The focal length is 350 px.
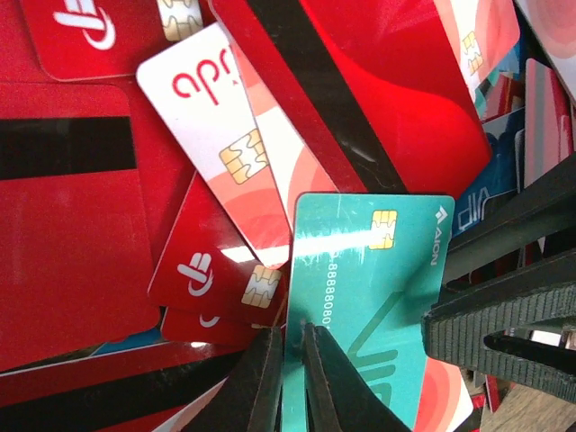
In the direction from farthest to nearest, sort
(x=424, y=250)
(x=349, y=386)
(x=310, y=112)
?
(x=424, y=250) > (x=310, y=112) > (x=349, y=386)

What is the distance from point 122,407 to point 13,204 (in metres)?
0.05

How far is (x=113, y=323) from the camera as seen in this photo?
0.08 metres

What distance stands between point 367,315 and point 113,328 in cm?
6.7

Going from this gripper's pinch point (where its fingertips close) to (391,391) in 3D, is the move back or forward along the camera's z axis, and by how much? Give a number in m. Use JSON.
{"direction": "forward", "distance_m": 0.020}

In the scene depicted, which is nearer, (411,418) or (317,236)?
(317,236)

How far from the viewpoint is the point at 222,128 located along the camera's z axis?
2.98 inches

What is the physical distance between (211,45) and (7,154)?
43 mm

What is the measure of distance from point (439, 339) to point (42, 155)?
0.343 feet

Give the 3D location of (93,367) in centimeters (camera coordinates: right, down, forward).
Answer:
(-4.3, 3.2, 7.5)

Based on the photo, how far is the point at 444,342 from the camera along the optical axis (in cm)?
9.8

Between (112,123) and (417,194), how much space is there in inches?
3.22

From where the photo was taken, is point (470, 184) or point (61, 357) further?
point (470, 184)

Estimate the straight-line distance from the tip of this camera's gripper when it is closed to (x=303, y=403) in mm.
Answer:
18

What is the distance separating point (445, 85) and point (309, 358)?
0.09 meters

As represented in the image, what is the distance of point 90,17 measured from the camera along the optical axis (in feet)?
0.21

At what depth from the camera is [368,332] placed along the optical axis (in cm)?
10.5

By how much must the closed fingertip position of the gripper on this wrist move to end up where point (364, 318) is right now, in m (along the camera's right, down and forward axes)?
(0.021, -0.006, 0.008)

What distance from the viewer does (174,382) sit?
8.4cm

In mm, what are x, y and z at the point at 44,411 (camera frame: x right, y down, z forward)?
(-51, 40, 72)

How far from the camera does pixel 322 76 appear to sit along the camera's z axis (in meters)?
0.08

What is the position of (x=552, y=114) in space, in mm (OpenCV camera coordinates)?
(113, -45, 151)

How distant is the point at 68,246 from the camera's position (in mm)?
70

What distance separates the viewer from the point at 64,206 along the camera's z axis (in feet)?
0.23

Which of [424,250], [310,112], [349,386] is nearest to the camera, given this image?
[349,386]

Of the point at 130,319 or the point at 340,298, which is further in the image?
the point at 340,298

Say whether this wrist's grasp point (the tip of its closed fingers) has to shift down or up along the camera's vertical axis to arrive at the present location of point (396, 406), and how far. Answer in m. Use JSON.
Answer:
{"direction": "down", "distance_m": 0.028}
